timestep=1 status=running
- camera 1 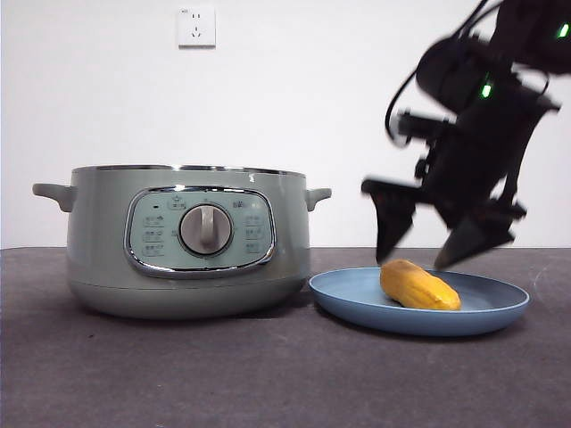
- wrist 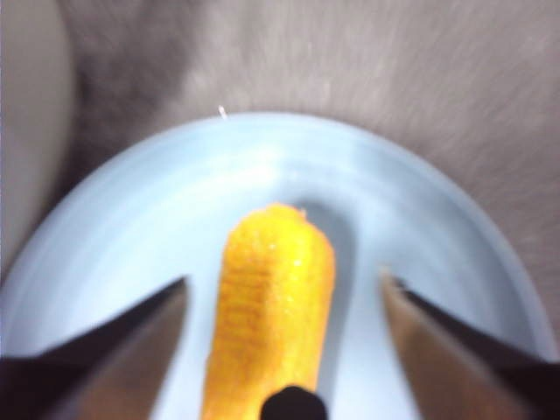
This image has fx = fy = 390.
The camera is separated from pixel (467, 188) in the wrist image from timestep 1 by 6 in.
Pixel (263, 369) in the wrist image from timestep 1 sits 5 in from the camera.
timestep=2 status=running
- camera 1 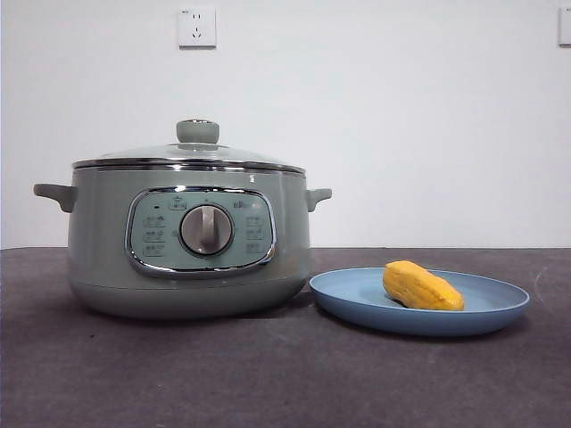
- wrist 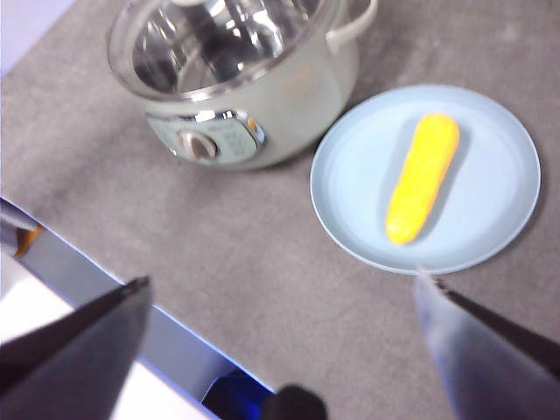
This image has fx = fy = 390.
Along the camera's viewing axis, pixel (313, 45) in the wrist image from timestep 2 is 13 in out.
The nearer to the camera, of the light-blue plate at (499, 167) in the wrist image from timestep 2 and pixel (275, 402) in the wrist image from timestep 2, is pixel (275, 402) in the wrist image from timestep 2.
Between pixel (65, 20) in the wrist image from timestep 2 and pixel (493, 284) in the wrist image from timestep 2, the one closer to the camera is pixel (493, 284) in the wrist image from timestep 2.
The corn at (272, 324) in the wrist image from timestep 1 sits 5 in from the camera.
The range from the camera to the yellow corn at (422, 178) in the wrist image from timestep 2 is 14 in.
